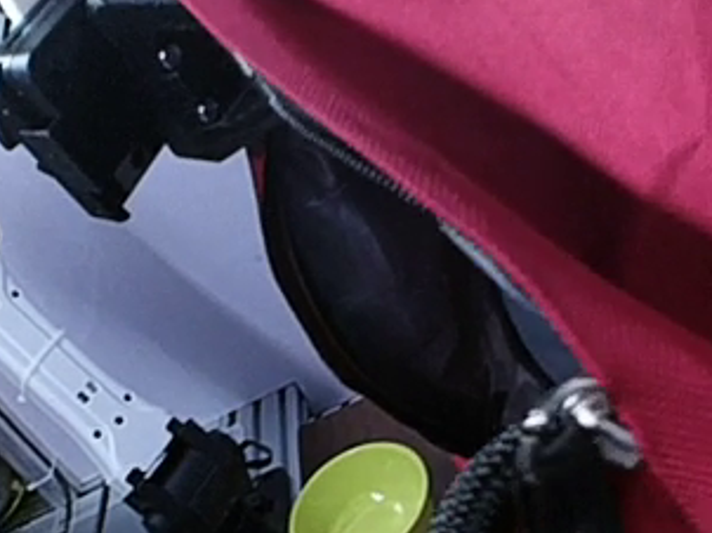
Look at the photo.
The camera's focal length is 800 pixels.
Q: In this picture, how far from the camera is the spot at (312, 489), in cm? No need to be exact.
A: 60cm
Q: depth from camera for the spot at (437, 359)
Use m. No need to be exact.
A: 0.31m
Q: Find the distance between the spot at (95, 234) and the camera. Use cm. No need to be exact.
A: 72cm
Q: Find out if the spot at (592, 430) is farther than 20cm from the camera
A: no
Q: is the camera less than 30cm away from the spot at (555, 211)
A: yes
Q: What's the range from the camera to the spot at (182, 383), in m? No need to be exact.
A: 0.81m
